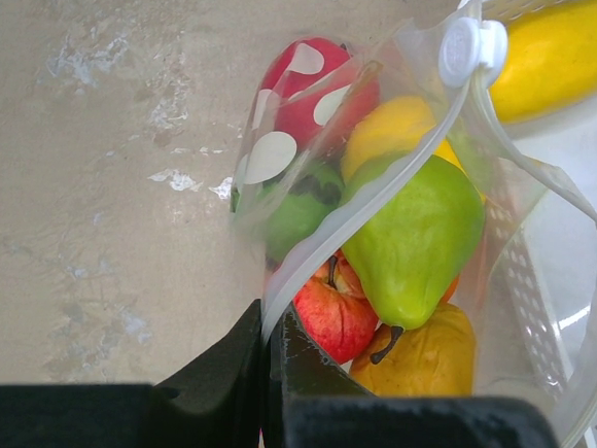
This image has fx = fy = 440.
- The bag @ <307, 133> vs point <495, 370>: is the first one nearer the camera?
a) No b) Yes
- b)
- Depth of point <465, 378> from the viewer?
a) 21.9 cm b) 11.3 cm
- a)
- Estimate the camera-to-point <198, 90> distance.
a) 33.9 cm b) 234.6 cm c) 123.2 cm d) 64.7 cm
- a)
